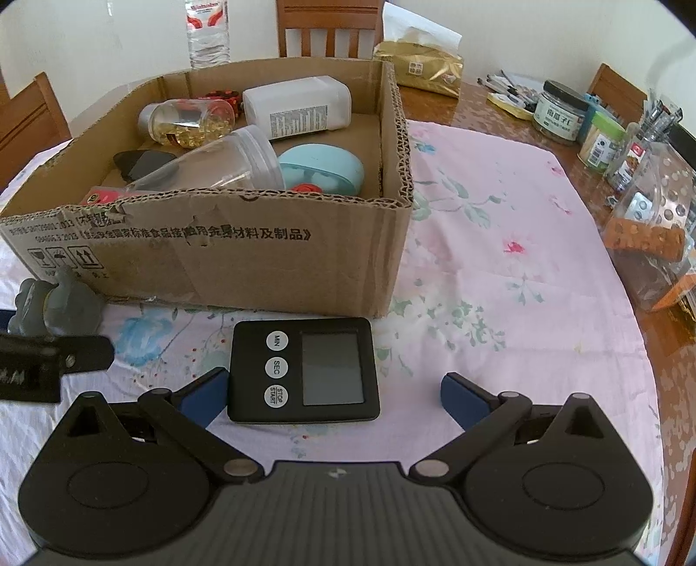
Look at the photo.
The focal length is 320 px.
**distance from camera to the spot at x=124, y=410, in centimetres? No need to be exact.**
8 cm

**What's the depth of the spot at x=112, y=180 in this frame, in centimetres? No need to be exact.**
22 cm

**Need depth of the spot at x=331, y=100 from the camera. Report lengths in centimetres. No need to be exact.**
23 cm

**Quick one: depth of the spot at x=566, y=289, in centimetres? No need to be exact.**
18 cm

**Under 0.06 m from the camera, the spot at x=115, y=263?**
no

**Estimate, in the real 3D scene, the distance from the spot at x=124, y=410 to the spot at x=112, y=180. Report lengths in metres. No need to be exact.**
0.24 m

